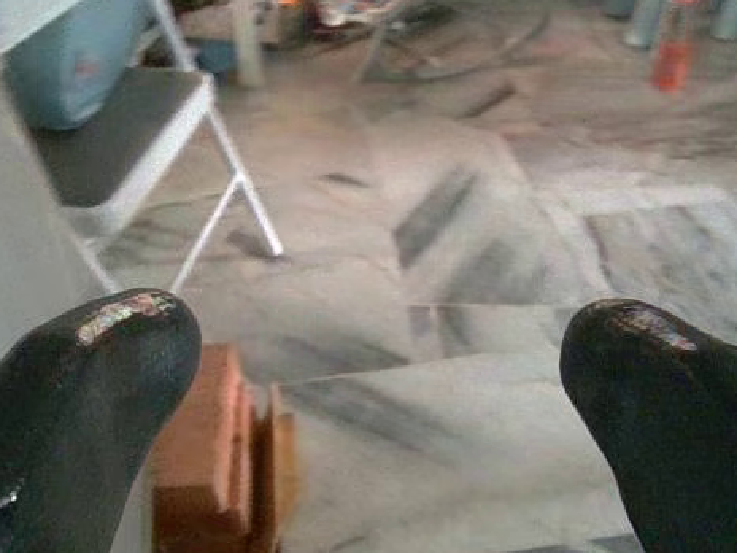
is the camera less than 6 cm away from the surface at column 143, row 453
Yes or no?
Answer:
No
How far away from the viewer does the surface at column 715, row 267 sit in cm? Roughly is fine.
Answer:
118
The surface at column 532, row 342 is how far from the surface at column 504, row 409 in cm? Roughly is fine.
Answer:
14
